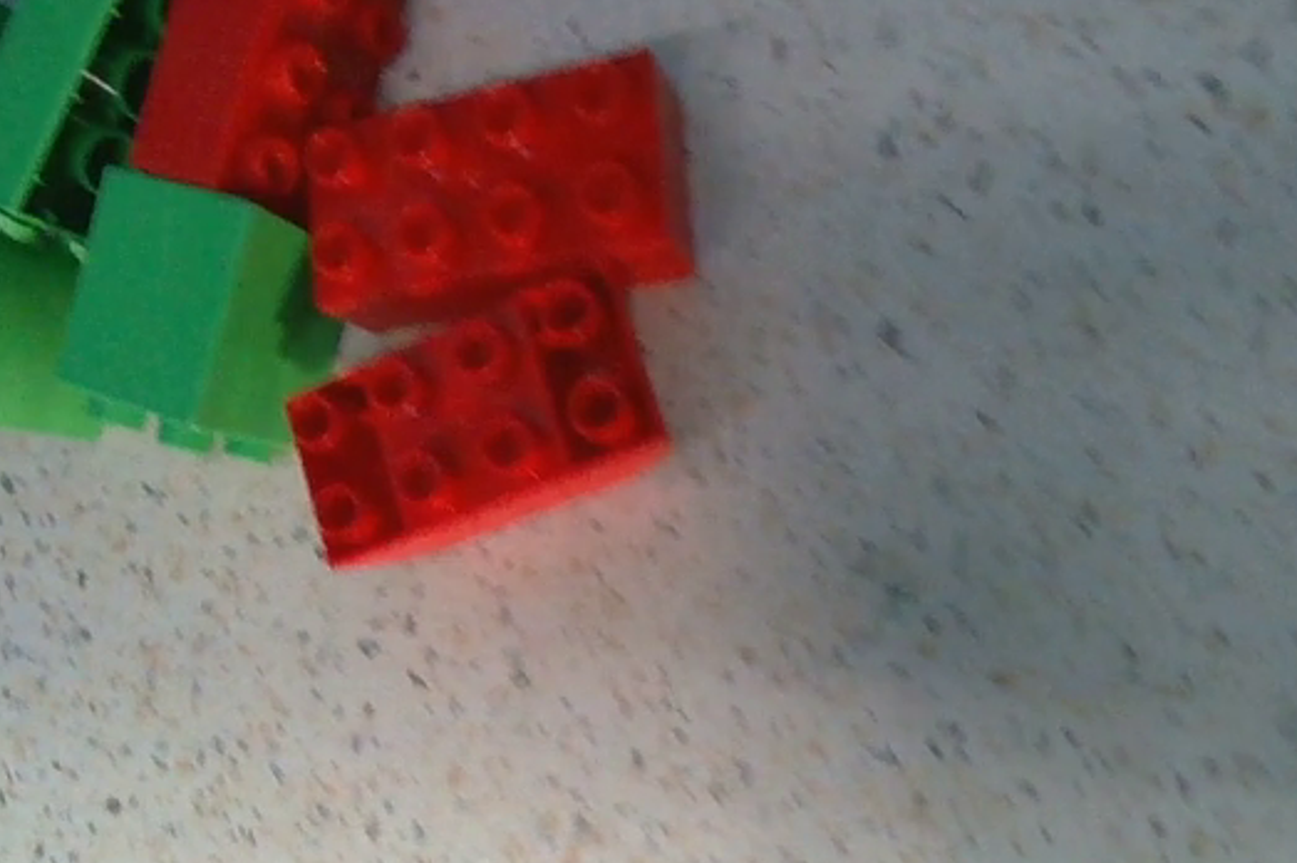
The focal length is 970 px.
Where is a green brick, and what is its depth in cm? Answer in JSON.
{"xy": [199, 331], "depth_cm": 15.9}
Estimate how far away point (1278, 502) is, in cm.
14.2
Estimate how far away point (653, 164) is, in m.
0.149
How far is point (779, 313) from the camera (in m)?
0.163
